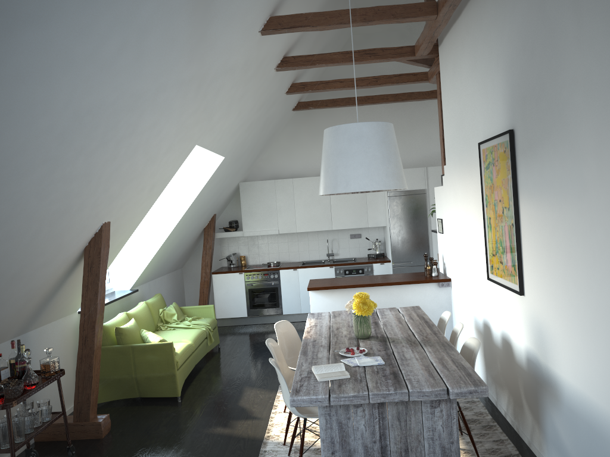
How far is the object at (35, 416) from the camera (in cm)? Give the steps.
Opposite edges: (33, 409), (39, 426)
Physical span: about 13.6 cm
Span in pixels = sqrt((39 - 33)^2 + (426 - 409)^2) = 18 px
Focal length: about 530 px
Distance = focal length * physical span / span in pixels = 530 * 13.6 / 18 = 400.4 cm
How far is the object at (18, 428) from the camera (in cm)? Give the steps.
Opposite edges: (17, 417), (18, 443)
Physical span: about 17.9 cm
Span in pixels = sqrt((18 - 17)^2 + (443 - 417)^2) = 26 px
Distance = focal length * physical span / span in pixels = 530 * 17.9 / 26 = 364.9 cm
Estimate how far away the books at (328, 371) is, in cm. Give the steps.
Opposite edges: (314, 375), (347, 371)
Physical span: about 21.5 cm
Span in pixels = sqrt((347 - 314)^2 + (375 - 371)^2) = 33 px
Distance = focal length * physical span / span in pixels = 530 * 21.5 / 33 = 345.3 cm
